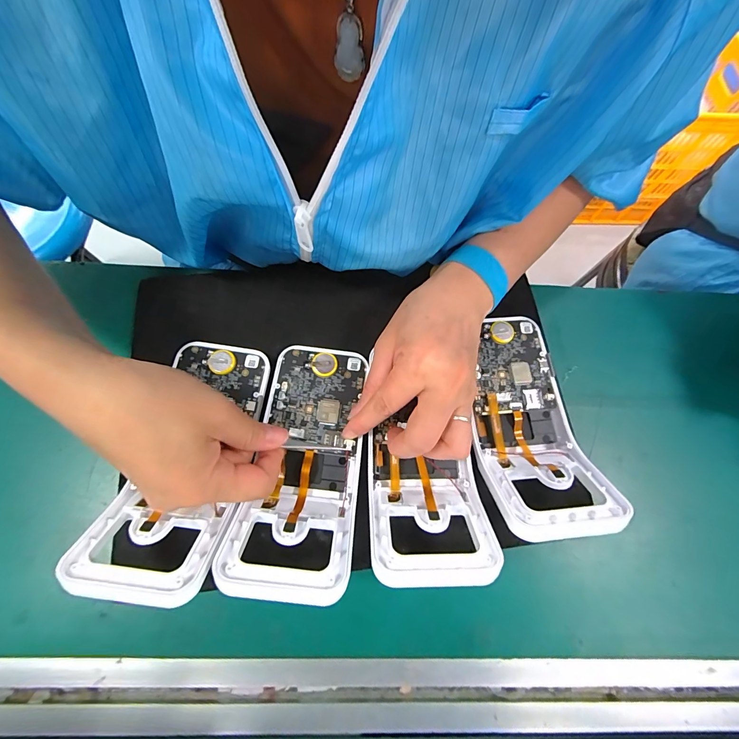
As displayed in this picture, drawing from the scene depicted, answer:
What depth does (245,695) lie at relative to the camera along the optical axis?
0.787ft

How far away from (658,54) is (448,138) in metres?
0.099

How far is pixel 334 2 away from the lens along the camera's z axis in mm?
162

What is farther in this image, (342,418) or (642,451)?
(642,451)

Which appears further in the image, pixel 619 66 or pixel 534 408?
pixel 534 408

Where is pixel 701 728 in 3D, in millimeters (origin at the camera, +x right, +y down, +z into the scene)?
(218, 236, 234)

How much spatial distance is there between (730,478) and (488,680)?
264mm

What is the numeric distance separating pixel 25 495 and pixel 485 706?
43.7 cm

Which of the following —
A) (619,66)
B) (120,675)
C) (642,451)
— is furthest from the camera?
(642,451)

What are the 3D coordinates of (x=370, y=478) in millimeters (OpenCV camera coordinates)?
(1, 78, 257)

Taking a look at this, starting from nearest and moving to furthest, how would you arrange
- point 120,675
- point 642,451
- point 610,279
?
point 120,675, point 642,451, point 610,279

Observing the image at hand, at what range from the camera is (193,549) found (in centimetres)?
21.0

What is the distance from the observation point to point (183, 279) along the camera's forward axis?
1.028 ft

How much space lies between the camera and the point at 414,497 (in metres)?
0.250

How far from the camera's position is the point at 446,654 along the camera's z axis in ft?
0.806

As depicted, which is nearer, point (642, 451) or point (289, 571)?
point (289, 571)

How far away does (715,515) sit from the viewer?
29.6cm

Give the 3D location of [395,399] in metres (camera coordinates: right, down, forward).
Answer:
(0.017, 0.019, 0.233)

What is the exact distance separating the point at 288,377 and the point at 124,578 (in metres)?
0.154

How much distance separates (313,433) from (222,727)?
196 mm

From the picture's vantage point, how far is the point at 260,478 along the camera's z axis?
0.714 ft

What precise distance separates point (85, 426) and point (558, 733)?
0.341 metres

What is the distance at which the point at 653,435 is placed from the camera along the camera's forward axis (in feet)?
1.026
